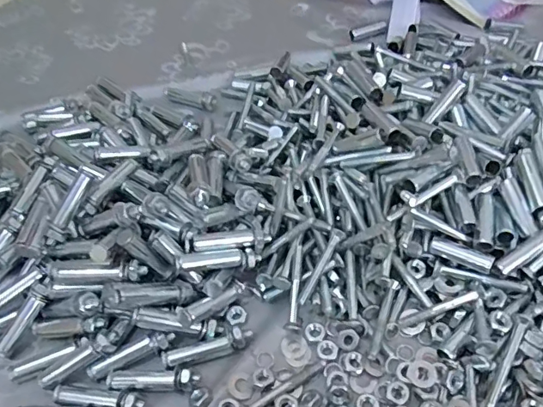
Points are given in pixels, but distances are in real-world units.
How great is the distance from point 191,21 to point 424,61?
282 millimetres

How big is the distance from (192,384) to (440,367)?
0.15m

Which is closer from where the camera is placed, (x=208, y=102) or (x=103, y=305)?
(x=103, y=305)

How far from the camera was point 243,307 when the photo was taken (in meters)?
0.33

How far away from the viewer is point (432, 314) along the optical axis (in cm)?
29.9

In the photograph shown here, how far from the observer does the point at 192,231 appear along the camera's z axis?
1.089ft

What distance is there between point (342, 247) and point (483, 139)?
0.12 meters

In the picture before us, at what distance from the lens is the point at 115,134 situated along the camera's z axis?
418mm

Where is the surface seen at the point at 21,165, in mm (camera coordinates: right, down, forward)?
(-199, -29, 417)

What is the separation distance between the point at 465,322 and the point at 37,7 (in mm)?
617

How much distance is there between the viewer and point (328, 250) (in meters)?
0.33

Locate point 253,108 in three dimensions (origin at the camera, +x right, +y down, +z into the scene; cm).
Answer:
(-1.5, -8.2, 45.7)

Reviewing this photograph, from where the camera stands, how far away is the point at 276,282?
32.0 cm

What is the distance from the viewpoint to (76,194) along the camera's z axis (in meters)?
0.34

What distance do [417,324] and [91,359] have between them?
20.0 cm

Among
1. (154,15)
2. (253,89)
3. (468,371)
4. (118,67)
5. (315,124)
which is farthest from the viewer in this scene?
(154,15)

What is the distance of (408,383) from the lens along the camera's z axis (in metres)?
0.28

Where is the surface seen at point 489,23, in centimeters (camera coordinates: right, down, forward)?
(21.5, -17.4, 50.2)

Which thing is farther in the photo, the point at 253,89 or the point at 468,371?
the point at 253,89

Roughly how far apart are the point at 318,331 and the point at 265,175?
0.439 feet

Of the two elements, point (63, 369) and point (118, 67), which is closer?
point (63, 369)

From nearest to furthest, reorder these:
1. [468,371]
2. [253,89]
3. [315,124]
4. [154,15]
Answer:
[468,371] → [315,124] → [253,89] → [154,15]

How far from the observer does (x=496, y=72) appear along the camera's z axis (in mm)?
413
